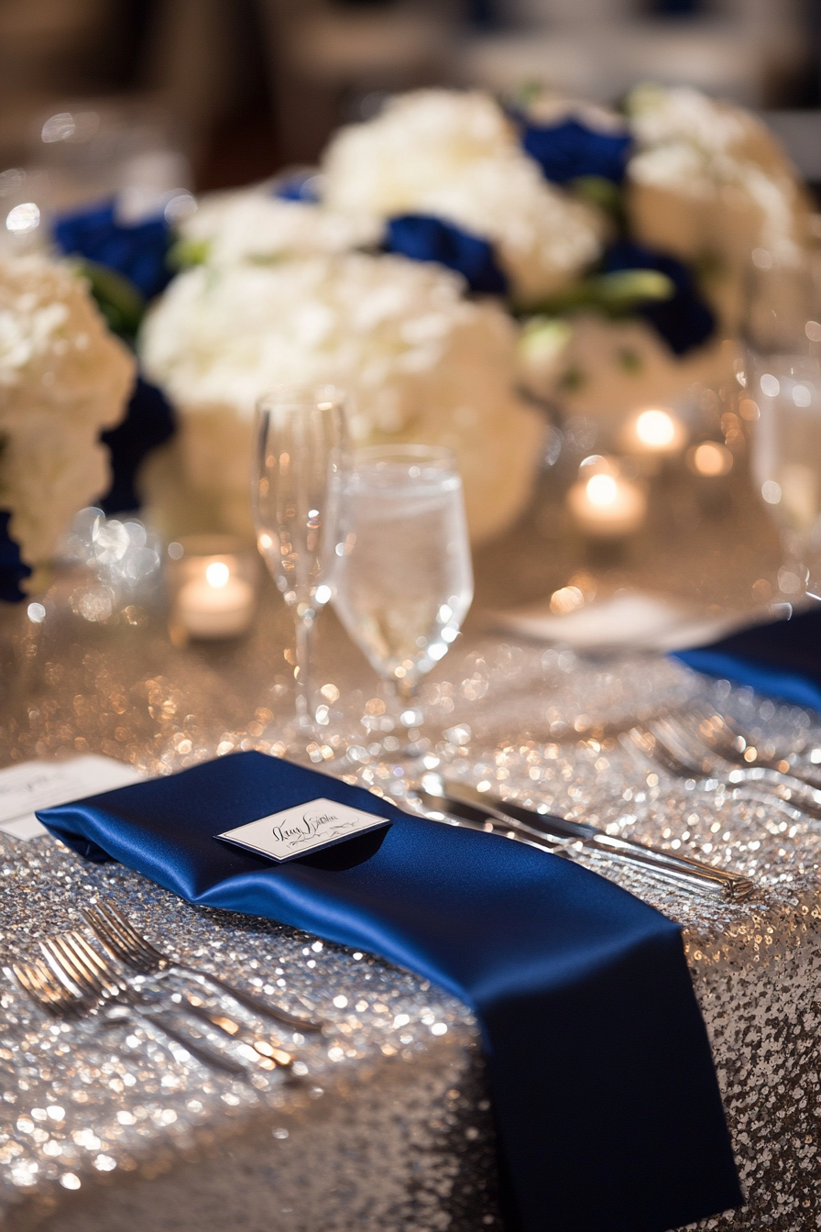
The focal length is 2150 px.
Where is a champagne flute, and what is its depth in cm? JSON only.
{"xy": [301, 507], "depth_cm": 131.0}
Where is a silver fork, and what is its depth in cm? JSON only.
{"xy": [158, 961], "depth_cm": 107.9}
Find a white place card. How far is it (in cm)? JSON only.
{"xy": [303, 830], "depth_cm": 115.5}
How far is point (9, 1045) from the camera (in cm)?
102.1
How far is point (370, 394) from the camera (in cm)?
160.6
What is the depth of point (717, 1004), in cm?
110.1
